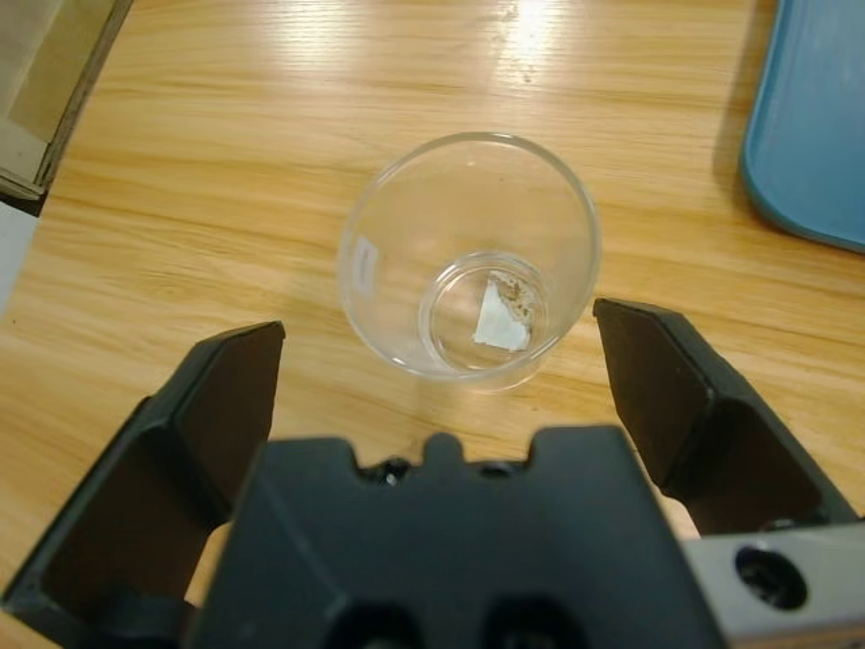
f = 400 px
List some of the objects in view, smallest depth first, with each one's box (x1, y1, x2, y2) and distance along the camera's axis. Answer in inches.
blue plastic tray: [742, 0, 865, 251], 6.7 in
wooden box: [0, 0, 131, 200], 16.3 in

